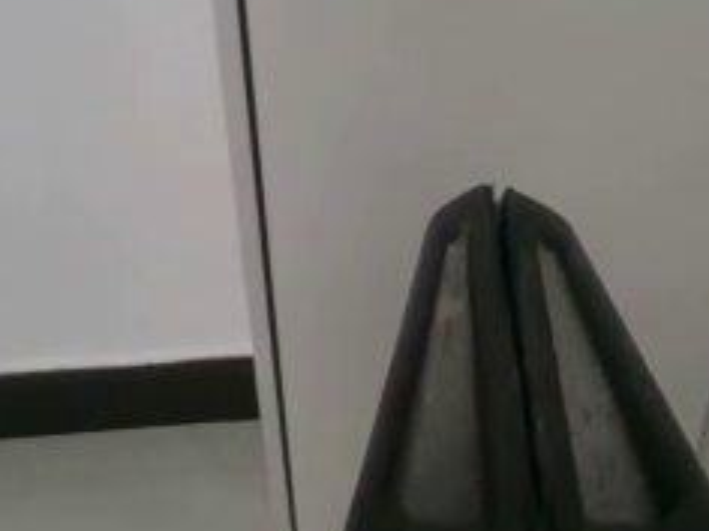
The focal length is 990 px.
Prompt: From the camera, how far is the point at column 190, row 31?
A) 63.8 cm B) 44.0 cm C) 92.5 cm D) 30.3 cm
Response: A) 63.8 cm

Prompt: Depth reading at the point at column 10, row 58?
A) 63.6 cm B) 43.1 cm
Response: A) 63.6 cm

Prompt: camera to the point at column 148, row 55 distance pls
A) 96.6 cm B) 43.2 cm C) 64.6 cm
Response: C) 64.6 cm

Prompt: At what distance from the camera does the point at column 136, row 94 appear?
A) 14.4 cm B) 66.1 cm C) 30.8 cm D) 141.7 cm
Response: B) 66.1 cm

